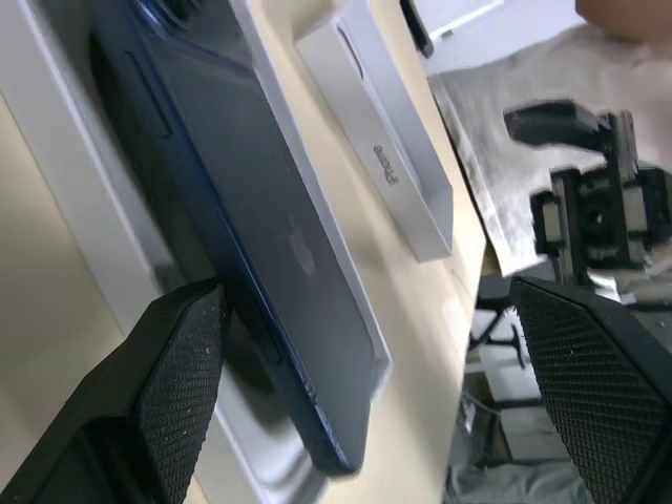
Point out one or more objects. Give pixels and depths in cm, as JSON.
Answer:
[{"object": "lid", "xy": [389, 147], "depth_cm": 25.4}]

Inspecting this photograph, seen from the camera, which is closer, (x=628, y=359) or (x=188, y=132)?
(x=628, y=359)

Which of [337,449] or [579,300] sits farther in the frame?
[337,449]

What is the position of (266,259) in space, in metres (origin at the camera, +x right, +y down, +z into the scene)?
(-0.017, 0.001, 0.100)

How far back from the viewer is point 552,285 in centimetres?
8.9

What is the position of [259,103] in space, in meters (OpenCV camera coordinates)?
(-0.028, -0.055, 0.149)

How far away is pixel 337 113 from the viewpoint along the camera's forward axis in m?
0.246

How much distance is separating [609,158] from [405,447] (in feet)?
0.574

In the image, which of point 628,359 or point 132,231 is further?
point 132,231

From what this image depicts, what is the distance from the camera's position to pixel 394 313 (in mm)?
248

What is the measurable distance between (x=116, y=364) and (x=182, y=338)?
11mm

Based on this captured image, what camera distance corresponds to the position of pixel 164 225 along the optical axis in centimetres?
10.0

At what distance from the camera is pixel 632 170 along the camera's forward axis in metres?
0.186

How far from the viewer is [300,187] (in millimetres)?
158

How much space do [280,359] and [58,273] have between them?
0.171 ft

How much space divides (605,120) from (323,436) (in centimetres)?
19.3

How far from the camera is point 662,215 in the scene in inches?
7.11

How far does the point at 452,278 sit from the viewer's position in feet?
1.256
